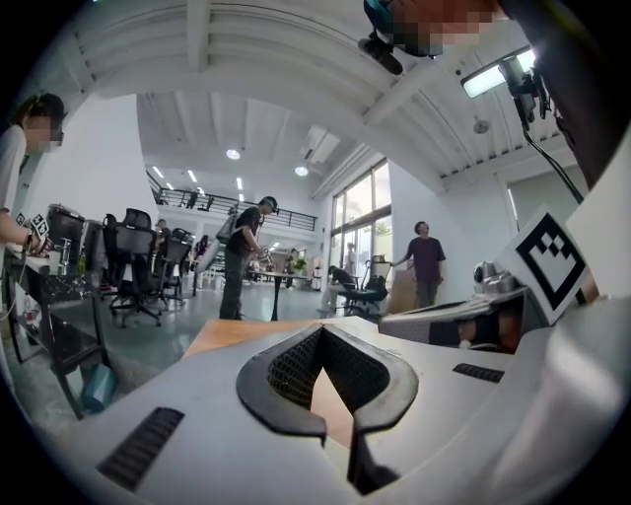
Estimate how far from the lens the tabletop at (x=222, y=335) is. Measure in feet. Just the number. 1.8
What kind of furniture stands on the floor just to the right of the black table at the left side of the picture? Black office chairs
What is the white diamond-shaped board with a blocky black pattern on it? A fiducial marker
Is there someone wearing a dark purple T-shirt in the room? Yes, a person in a dark purple T-shirt is standing in the room.
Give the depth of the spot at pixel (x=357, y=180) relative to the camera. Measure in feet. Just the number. 17.7
